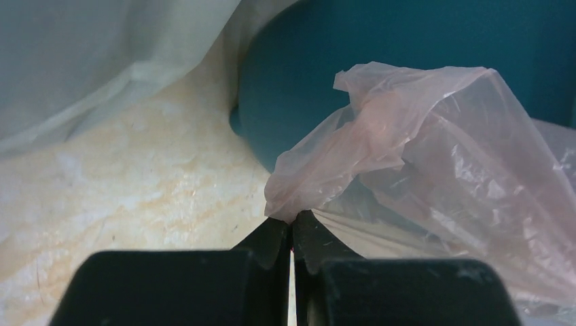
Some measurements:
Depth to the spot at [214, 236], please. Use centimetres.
31.7cm
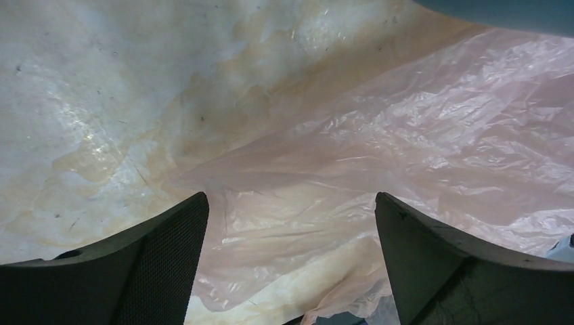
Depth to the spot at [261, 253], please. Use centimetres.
24.7cm
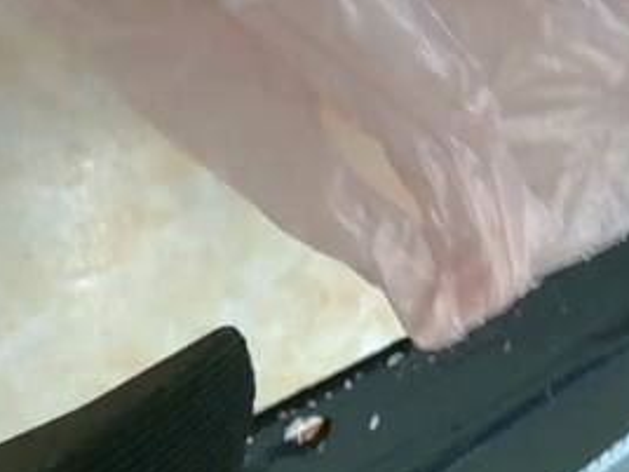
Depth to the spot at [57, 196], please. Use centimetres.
31.5cm
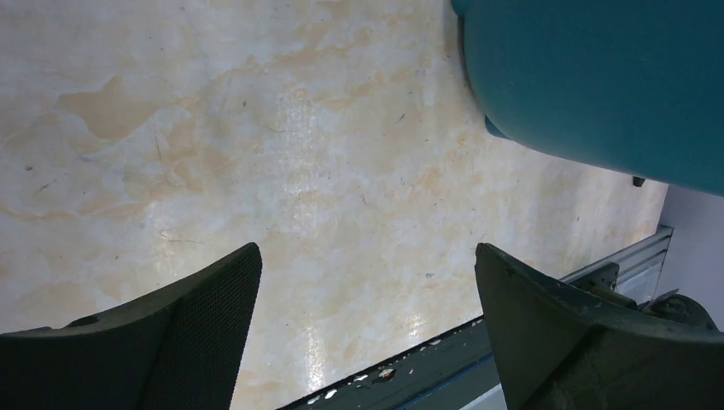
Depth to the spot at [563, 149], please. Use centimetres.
26.4cm
